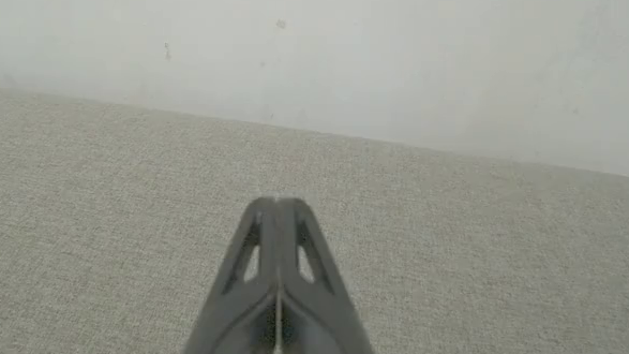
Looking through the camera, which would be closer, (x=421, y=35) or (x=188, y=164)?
(x=188, y=164)

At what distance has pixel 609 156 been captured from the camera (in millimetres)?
591

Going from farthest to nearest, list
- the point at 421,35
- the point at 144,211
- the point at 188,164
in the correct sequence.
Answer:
the point at 421,35, the point at 188,164, the point at 144,211

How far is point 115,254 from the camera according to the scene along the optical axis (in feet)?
0.95

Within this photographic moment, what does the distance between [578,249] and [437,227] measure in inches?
3.68

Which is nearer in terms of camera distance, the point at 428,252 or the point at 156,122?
the point at 428,252

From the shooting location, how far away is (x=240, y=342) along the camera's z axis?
0.240ft

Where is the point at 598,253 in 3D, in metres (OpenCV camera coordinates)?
(0.185, 0.050, 0.360)

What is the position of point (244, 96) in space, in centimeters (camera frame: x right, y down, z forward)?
(-8.0, -9.2, 59.3)

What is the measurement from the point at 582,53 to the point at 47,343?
20.34 inches

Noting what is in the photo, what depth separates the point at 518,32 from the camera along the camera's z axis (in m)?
0.52

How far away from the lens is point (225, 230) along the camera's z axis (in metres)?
0.32

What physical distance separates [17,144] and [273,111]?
0.29 m

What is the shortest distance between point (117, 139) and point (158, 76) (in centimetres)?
21.6

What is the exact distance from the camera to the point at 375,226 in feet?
1.13

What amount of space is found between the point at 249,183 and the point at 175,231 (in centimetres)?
7.0

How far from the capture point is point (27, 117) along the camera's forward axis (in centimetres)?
41.4

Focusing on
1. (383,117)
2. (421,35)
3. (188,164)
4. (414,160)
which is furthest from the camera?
(383,117)

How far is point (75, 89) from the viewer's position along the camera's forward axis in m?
0.61

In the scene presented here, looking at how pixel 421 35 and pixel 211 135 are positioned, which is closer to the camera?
pixel 211 135

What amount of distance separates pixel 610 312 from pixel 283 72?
0.38 metres

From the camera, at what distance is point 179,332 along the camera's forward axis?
0.26 metres

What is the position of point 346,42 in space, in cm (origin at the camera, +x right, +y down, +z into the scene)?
(3.2, -13.8, 54.1)
